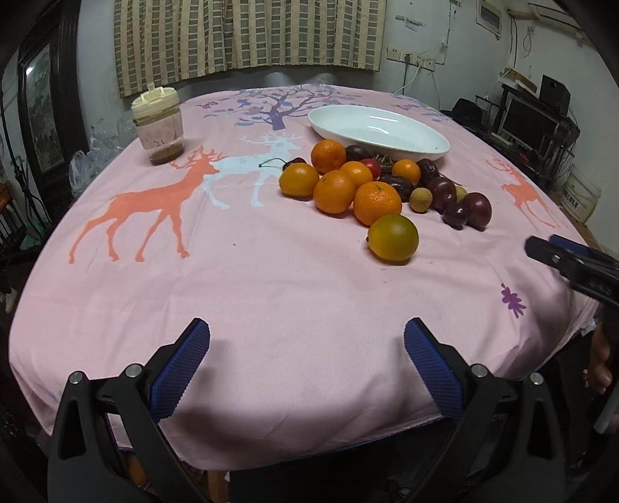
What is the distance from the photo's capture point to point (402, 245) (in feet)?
0.551

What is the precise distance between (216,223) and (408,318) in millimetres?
182

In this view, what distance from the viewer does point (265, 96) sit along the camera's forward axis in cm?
61.1

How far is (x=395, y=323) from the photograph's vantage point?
0.442ft

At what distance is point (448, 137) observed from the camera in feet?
1.463

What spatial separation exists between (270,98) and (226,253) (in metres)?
0.606

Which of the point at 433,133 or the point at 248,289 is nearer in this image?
the point at 248,289

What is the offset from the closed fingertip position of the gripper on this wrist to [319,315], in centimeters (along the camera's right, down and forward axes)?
(0.8, 0.3, 1.3)

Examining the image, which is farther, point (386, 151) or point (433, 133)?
point (433, 133)

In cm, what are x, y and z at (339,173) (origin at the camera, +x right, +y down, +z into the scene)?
(3.1, -7.5, 21.0)

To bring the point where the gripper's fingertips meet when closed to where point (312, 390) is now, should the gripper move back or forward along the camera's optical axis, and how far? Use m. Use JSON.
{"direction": "back", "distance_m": 0.019}

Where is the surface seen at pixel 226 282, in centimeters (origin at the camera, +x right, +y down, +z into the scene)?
(-5.8, 2.0, 16.5)

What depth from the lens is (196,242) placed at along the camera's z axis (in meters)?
0.195

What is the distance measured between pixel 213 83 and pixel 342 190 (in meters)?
1.259

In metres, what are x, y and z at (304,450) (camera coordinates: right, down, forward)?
(-0.001, 0.110, 0.100)

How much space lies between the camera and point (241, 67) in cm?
82.1

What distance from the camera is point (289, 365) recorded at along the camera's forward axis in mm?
121

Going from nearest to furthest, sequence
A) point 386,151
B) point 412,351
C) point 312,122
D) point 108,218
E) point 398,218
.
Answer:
point 412,351 < point 398,218 < point 108,218 < point 386,151 < point 312,122

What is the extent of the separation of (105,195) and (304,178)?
0.965 ft

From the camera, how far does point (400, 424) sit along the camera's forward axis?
10.9cm

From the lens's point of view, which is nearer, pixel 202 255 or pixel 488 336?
pixel 488 336

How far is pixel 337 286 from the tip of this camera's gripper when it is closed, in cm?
4.0

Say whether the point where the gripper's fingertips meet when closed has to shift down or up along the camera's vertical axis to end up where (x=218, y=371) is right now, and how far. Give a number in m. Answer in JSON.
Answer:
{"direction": "down", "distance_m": 0.031}

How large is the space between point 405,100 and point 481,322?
36.16 inches

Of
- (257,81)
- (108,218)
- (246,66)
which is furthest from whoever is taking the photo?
(257,81)

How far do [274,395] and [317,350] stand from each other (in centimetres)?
3.6

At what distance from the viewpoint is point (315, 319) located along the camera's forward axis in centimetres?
14.2
